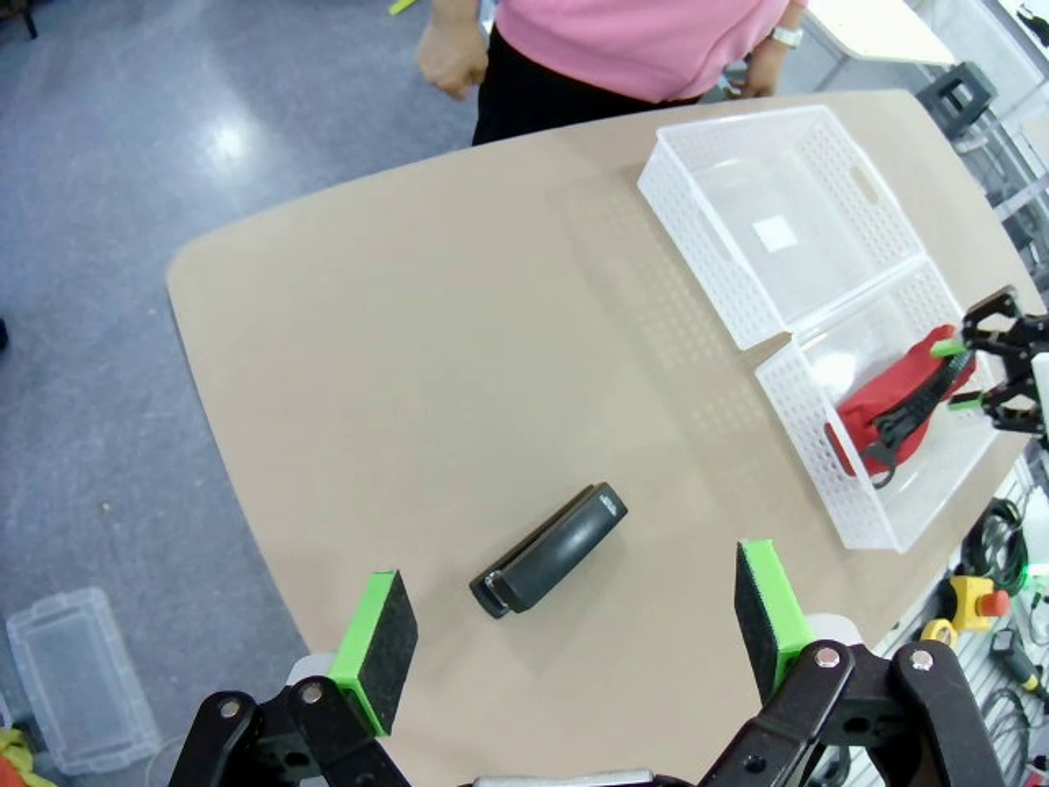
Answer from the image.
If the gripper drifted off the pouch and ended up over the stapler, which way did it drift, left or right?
left
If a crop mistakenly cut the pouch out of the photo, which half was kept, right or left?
left
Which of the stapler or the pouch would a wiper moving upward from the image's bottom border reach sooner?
the stapler
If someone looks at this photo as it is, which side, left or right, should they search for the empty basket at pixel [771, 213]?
right
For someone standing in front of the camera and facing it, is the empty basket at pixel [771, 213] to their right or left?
left
